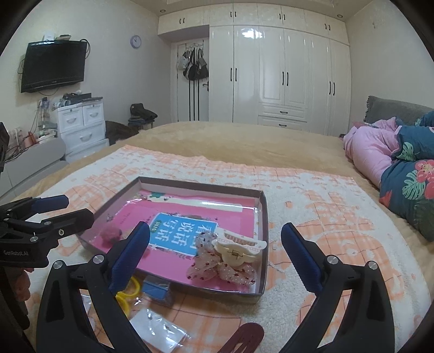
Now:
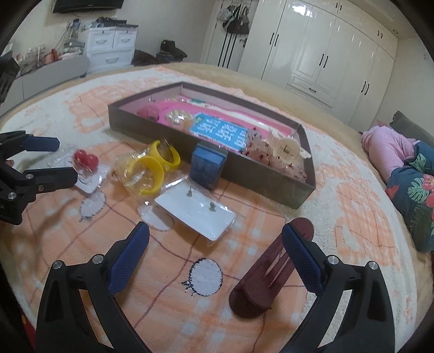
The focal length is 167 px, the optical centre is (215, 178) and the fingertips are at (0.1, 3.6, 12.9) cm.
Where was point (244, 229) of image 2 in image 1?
[198, 338]
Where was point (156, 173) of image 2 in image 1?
[122, 305]
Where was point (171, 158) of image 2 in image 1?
[133, 286]
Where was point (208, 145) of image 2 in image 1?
[152, 281]
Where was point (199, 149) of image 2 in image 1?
[145, 285]
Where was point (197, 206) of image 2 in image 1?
[154, 329]
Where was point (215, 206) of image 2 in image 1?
[169, 327]
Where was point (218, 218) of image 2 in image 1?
[171, 337]
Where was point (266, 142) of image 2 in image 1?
[215, 247]
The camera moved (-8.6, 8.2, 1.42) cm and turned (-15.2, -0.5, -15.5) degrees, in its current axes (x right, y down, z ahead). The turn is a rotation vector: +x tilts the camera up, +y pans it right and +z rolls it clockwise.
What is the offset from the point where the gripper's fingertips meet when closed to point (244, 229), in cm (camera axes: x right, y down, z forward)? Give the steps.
Match in image 1: (198, 338)
Lens distortion: too large to triangulate
Depth by eye ≈ 14.7 cm
Right of the camera ≈ 2.6 cm
Down from the camera ≈ 4.7 cm
Offset = (right, down, depth) - fingertips = (2.6, 4.7, 14.7) - (0.1, 3.6, 12.9) = (2.5, 1.1, 1.8) cm
Would closing now pinch that exact spot? maybe
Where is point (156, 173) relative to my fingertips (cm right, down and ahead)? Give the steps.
Match in image 1: (122, 305)
Lens distortion: too large to triangulate
Depth by eye ≈ 14.8 cm
Right of the camera ≈ -5.5 cm
Down from the camera ≈ -0.5 cm
Offset = (right, down, depth) - fingertips = (-5.5, -0.5, 14.8) - (0.1, 3.6, 12.9) = (-5.6, -4.1, 1.9) cm
Would closing now pinch that exact spot? no
